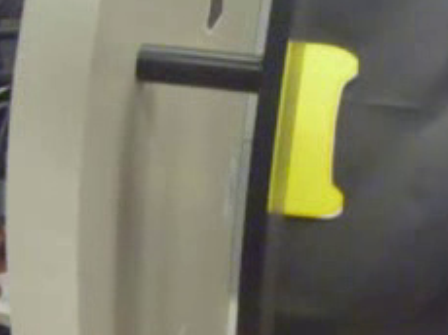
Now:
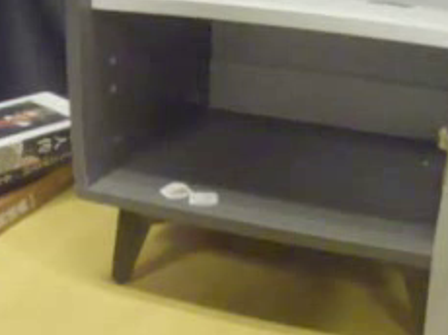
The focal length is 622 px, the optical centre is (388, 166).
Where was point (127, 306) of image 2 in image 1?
out of view
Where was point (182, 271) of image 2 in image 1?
out of view
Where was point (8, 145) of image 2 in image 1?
out of view
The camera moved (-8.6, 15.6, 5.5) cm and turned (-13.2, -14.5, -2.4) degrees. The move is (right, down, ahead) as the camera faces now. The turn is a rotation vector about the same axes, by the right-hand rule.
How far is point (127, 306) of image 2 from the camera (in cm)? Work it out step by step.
In image 1: out of view, so can't triangulate
Estimated depth ~ 59.4 cm
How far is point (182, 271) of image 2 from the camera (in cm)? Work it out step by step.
In image 1: out of view, so can't triangulate
Estimated depth ~ 66.2 cm
